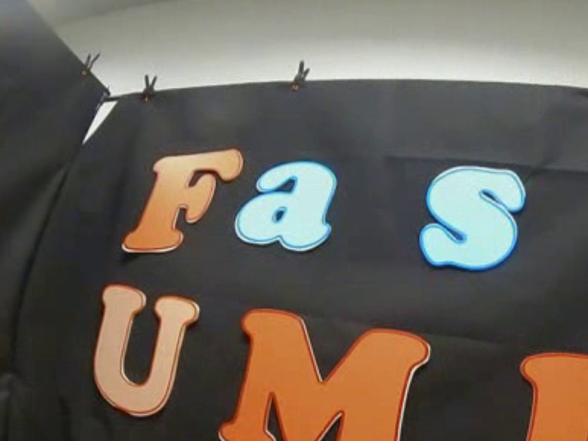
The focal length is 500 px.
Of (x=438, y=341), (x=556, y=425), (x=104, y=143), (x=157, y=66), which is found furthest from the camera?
(x=157, y=66)

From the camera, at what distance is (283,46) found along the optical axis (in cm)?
242.5

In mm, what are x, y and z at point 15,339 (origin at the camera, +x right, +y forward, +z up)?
(-662, 953, -279)

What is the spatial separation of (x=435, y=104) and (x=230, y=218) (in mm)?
510

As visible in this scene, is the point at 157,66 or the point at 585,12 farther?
the point at 157,66

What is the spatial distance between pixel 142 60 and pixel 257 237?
230.6 cm

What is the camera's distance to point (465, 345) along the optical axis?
71.7 centimetres

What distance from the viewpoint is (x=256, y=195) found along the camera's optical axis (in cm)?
99.2

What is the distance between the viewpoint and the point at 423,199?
873 millimetres

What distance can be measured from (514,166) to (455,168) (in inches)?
4.53

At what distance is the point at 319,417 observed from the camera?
74.7 centimetres

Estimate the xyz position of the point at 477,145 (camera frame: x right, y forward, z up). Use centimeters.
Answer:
(35.7, 90.2, 17.5)

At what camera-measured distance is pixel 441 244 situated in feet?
2.688

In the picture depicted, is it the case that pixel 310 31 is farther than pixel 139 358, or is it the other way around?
pixel 310 31

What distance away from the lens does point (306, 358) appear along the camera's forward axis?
804mm

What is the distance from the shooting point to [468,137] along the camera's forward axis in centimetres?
91.7

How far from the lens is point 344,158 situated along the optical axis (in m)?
0.975

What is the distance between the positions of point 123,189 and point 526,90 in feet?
3.247

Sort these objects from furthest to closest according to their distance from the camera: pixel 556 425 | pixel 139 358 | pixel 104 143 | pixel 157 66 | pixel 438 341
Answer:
pixel 157 66, pixel 104 143, pixel 139 358, pixel 438 341, pixel 556 425

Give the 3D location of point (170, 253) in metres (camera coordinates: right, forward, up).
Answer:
(-0.264, 1.008, -0.073)

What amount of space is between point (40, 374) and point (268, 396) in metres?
0.545

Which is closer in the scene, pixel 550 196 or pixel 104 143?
pixel 550 196

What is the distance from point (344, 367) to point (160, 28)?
9.362 feet
